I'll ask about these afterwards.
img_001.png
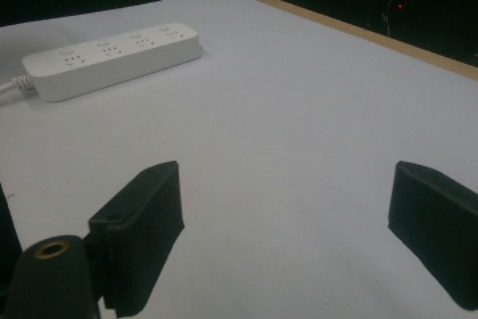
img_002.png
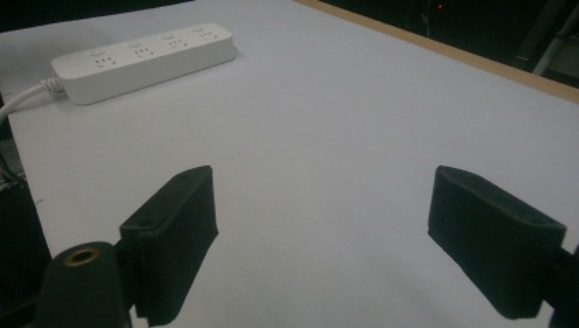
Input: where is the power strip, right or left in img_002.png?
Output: left
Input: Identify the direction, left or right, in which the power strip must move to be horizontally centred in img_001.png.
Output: right
